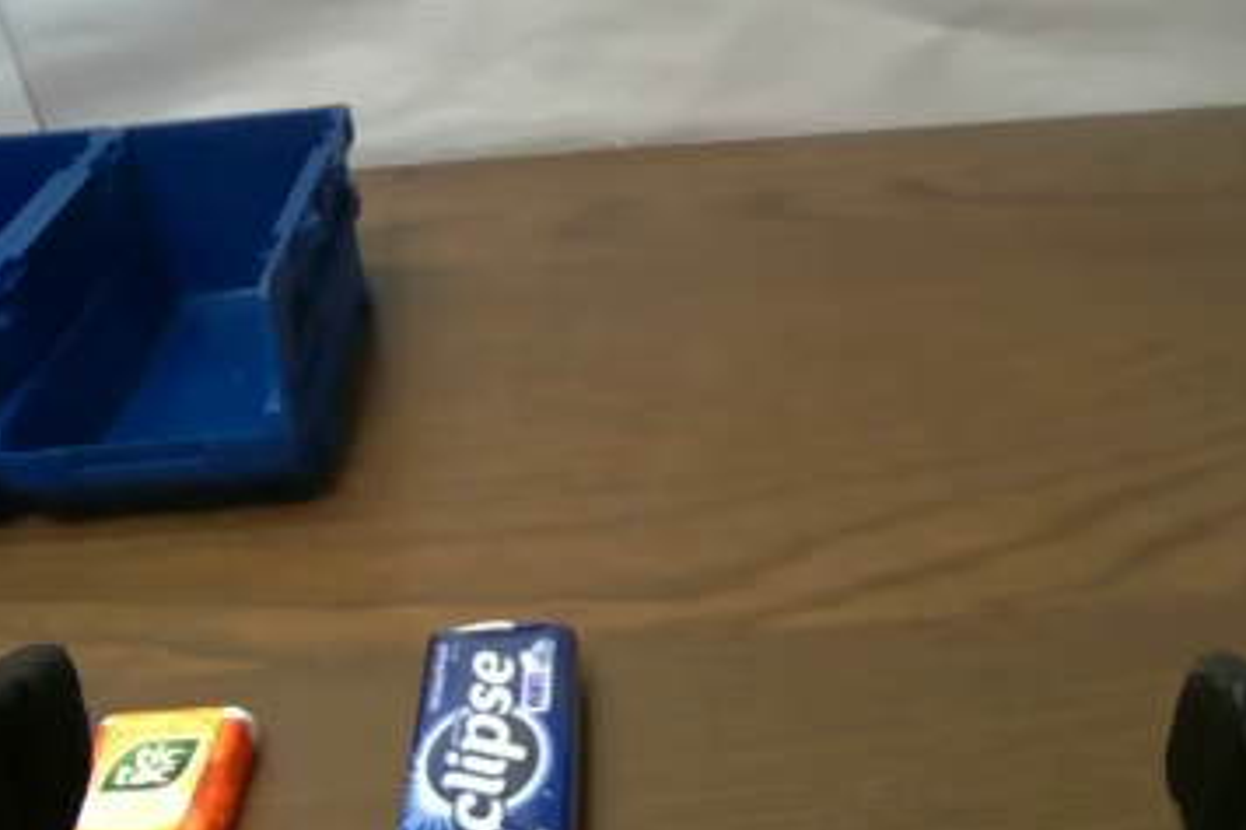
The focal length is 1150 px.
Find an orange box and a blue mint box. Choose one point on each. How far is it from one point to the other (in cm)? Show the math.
Orange box: at (173, 758), depth ≈ 27.6 cm
Blue mint box: at (491, 786), depth ≈ 25.6 cm
Gap in the image plane ≈ 8.0 cm
Depth gap = 27.6 - 25.6 = 2.0 cm
Total distance = sqrt(gap in the image plane^2 + depth gap^2) = sqrt(8.0^2 + 2.0^2) = 8.2 cm
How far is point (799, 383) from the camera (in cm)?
42.5
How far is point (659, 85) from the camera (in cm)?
59.5
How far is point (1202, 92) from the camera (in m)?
0.62
